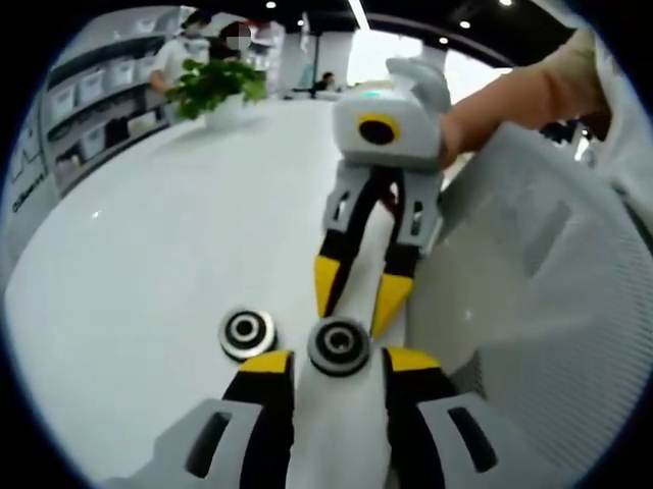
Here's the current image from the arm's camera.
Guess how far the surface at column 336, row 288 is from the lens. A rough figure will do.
166 mm
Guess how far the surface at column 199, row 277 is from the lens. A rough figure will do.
185 mm
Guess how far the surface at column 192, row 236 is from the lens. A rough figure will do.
223 mm
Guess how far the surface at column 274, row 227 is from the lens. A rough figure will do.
247 mm
